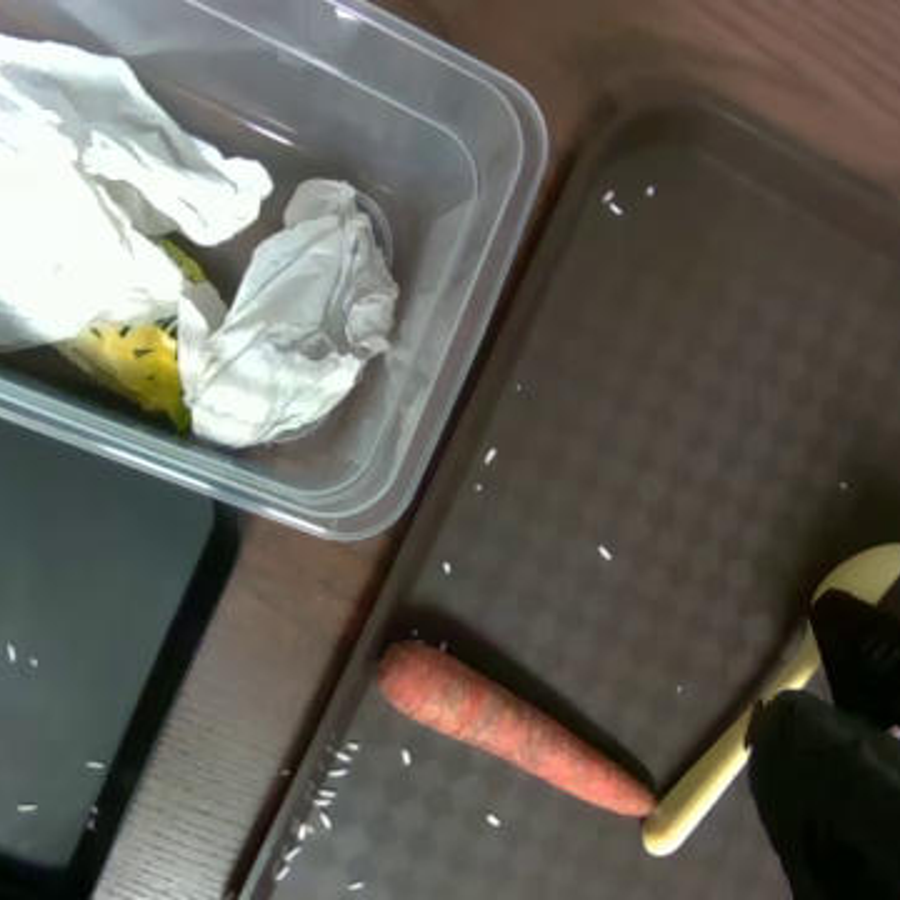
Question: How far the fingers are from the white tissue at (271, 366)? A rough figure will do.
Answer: It's 7 inches.

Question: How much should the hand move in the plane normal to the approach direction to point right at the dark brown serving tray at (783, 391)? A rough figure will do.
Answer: Go 7 inches to the right and 2 inches down.

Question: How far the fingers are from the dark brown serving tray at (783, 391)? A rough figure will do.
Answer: It's 12 inches.

